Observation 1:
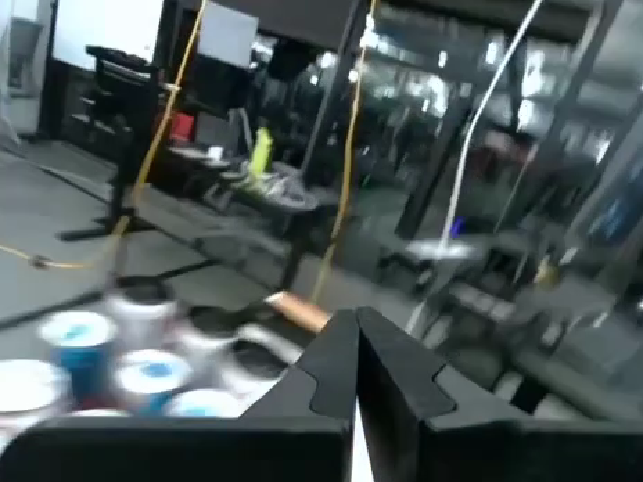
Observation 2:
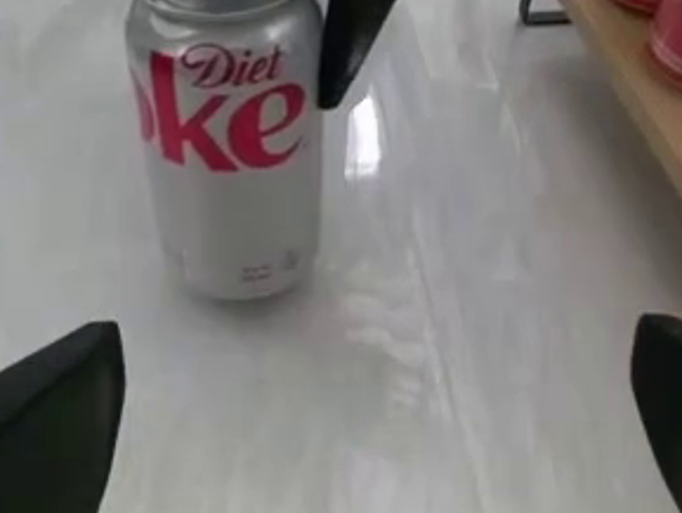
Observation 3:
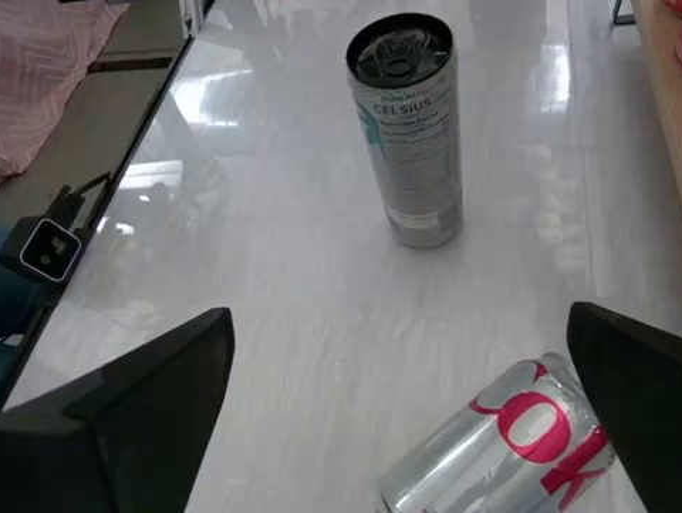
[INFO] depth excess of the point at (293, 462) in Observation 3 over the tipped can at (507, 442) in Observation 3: 0.3 feet
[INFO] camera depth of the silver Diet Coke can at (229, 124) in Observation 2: 0.8 feet
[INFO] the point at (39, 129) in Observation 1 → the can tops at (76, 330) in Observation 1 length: 13.3 feet
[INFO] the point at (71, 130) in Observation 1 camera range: 11.7 feet
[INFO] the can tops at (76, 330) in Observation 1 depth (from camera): 1.2 feet
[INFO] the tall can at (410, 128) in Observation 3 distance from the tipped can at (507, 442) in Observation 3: 0.5 feet
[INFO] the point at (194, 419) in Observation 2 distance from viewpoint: 0.9 feet
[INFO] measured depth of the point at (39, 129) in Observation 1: 12.0 feet
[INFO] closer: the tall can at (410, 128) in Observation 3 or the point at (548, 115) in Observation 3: The tall can at (410, 128) in Observation 3
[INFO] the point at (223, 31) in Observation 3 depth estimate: 1.8 feet
